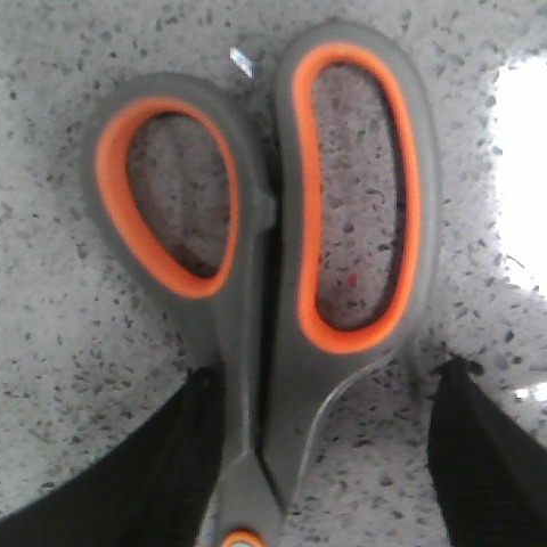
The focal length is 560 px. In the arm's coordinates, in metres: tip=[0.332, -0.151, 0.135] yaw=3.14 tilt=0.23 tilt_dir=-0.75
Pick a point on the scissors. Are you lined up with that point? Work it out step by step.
Scissors: at (279, 364)
Spot straight below the gripper: (332, 397)
Error right in the picture ≈ -0.012 m
Error up in the picture ≈ 0.006 m
Picture right, in the arm's axes = (cos(yaw), sin(yaw)) = (cos(3.14), sin(3.14)) = (-1.000, 0.002)
Picture up, in the arm's axes = (-sin(yaw), cos(yaw)) = (-0.002, -1.000)
Move = error right × picture right + error up × picture up = -0.012 × (-1.000, 0.002) + 0.006 × (-0.002, -1.000) = (0.012, -0.006) m
New position = tip + move = (0.332, -0.151) + (0.012, -0.006) = (0.344, -0.157) m
Distance to move = √(0.012² + (-0.006)²) = 0.013 m
Lined up (within 0.02 m)? 0.013 < 0.02, so yes
